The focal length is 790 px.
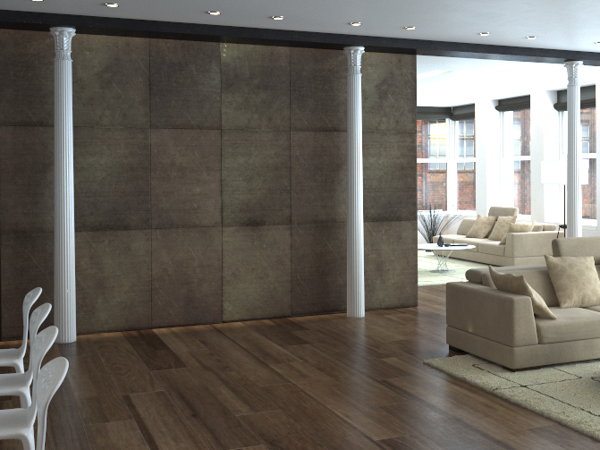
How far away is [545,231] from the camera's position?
1267cm

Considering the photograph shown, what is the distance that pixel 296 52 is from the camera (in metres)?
8.46

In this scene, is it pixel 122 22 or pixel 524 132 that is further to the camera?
pixel 524 132

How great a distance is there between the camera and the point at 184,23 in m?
7.61

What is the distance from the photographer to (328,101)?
28.3 feet

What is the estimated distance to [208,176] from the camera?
27.0 ft

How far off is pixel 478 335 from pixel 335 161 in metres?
2.98

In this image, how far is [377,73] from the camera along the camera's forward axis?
8795mm

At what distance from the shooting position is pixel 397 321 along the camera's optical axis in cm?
825

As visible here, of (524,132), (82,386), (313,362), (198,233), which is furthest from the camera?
(524,132)

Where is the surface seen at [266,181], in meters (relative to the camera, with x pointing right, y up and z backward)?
(-0.36, 0.47, -8.42)

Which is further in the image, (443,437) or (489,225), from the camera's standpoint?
(489,225)

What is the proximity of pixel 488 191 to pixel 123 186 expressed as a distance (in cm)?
932

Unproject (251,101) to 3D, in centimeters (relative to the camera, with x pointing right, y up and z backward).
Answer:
(-50, 130, -832)

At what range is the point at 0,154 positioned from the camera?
7.54m

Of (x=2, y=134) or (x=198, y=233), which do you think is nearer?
(x=2, y=134)

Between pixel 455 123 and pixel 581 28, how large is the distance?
9441 millimetres

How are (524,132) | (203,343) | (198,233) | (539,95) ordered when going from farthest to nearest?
(524,132)
(539,95)
(198,233)
(203,343)

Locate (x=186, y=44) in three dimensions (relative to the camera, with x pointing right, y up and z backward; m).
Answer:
(-1.15, 1.83, -8.06)

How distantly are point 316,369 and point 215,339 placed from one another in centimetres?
152

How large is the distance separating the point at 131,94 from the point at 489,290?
399 centimetres

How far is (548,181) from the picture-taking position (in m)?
11.7

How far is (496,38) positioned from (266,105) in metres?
2.58
